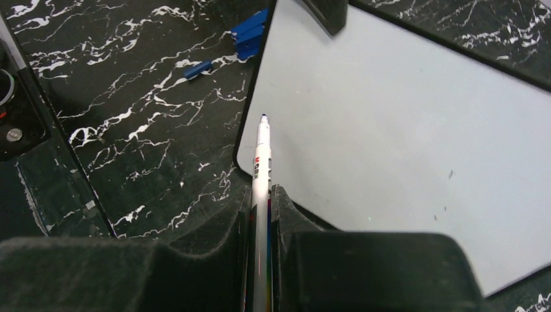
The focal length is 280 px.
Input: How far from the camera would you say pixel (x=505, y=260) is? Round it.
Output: 23 cm
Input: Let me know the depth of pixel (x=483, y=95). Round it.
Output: 18 cm
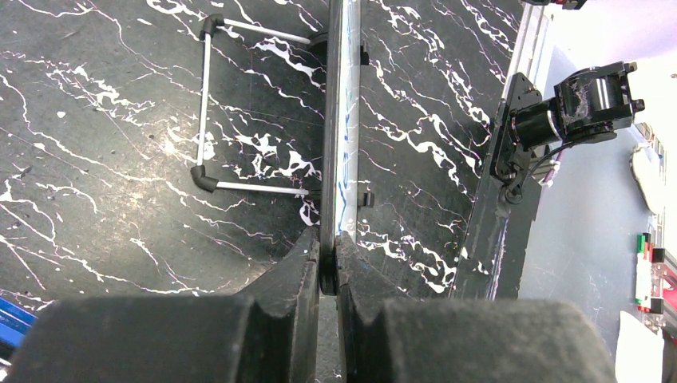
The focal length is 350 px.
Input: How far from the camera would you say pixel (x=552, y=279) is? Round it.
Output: 52 cm
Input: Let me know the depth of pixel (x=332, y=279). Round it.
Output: 12 cm
